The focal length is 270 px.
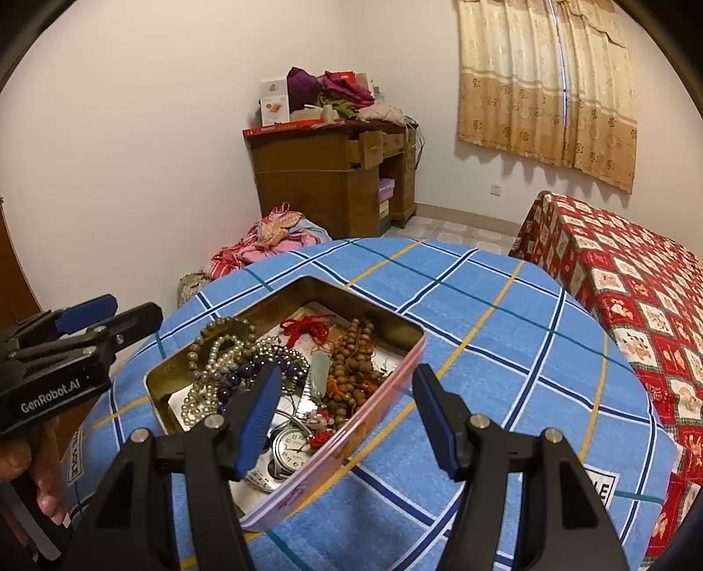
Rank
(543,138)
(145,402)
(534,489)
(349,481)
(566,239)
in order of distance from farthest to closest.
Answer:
(543,138) → (566,239) → (145,402) → (349,481) → (534,489)

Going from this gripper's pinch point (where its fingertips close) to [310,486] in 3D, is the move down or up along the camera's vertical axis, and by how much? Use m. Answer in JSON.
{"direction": "down", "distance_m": 0.078}

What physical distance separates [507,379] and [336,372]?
0.15m

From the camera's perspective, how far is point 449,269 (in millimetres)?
342

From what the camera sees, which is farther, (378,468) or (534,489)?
(378,468)

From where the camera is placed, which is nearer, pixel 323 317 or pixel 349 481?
pixel 349 481

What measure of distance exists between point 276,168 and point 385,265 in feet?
3.63

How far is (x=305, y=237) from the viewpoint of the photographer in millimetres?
1187

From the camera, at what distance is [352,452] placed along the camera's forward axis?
16.7cm

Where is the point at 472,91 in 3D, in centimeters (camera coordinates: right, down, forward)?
(90.0, -146.0, 129.6)

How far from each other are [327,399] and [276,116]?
1327 mm

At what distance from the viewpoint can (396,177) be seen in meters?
1.70

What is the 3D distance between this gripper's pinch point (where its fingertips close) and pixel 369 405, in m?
0.04

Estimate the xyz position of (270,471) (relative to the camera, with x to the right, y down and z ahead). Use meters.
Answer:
(-0.051, 0.121, 0.156)

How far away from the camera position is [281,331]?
0.28 metres

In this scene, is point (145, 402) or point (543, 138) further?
point (543, 138)

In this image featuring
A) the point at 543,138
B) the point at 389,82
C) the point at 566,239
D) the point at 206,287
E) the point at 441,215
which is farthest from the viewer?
the point at 441,215

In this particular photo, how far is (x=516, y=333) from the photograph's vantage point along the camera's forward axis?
23.9 centimetres

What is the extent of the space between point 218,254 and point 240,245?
129 millimetres

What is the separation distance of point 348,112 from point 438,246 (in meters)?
1.24

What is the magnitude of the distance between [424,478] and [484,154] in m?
2.13

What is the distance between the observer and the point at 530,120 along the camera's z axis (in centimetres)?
119.7

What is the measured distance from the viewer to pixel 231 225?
1248mm

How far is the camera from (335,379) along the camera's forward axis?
0.20 metres

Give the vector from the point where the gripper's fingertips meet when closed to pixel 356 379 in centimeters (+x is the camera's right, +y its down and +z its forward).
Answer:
(0.9, 2.5, 7.1)

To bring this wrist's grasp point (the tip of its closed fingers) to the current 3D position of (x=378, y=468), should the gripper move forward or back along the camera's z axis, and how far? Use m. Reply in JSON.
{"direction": "forward", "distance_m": 0.030}

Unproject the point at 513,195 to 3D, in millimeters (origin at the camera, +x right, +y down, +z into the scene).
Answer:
(1310, -799, 1656)
